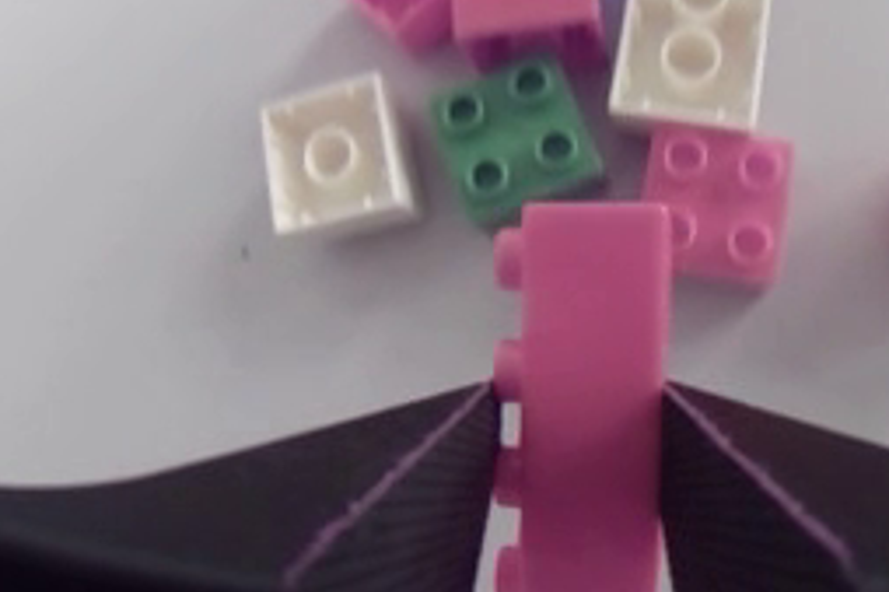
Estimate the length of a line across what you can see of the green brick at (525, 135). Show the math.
Actual size ≈ 3.1 cm
Edges: (449, 169), (580, 112)
Size in the image = √((580 − 449)² + (169 − 112)²) = 143 px
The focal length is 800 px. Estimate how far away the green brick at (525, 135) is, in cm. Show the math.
Distance = focal length × actual size / size in the image = 800 × 3.1 / 143 = 17.3 cm
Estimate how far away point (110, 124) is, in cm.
21.1
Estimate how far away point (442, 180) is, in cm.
19.4
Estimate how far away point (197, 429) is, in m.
0.189
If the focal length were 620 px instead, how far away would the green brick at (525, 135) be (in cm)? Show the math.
Distance = focal length × actual size / size in the image = 620 × 3.1 / 143 = 13.4 cm
